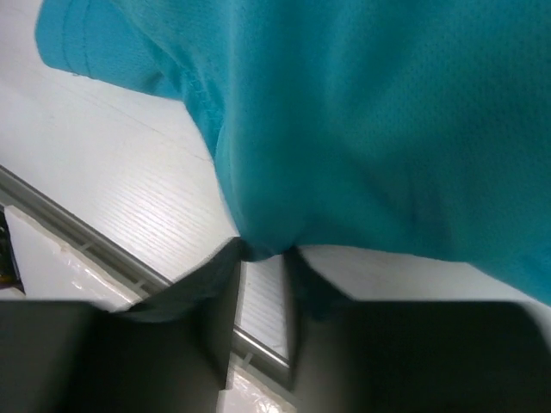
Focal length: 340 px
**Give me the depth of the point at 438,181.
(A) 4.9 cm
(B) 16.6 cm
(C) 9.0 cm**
C

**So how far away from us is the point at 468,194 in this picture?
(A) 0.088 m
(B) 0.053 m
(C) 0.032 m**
A

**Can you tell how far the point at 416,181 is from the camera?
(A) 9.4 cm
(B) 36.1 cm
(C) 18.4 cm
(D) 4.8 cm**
A

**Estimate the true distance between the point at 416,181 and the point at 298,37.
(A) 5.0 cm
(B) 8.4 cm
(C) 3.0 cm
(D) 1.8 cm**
A

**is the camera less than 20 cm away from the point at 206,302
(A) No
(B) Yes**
B

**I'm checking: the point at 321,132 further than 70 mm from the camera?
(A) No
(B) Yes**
B

